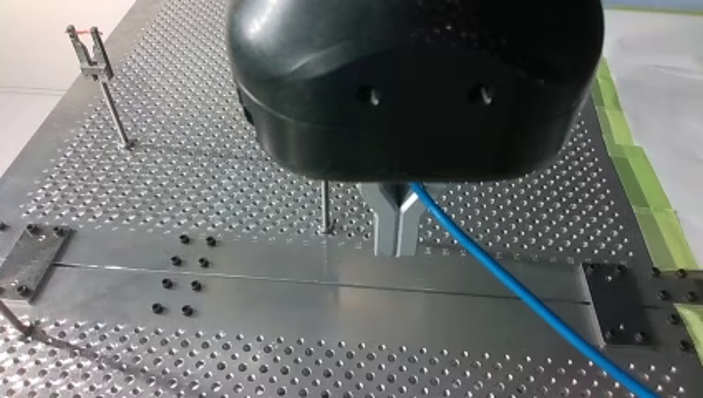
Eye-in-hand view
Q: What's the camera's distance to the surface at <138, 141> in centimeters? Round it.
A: Estimated at 68 cm.
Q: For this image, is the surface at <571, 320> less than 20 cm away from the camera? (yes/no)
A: no
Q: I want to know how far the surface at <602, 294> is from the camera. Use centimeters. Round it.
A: 54 cm or so.
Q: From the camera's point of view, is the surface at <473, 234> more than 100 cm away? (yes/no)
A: no
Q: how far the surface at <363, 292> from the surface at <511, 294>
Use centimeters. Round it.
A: Straight line: 16 cm.
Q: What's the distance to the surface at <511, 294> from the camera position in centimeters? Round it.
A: Looks like 54 cm.
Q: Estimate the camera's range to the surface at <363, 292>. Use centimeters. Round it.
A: Around 53 cm.
